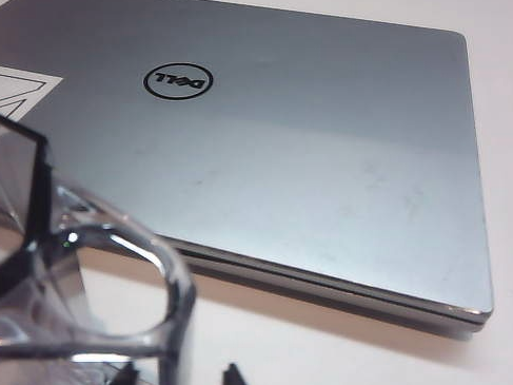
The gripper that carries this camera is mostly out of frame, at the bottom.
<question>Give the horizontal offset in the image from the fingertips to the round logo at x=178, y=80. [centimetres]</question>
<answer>2.4 centimetres left</answer>
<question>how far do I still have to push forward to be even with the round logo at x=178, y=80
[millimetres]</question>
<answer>208 millimetres</answer>
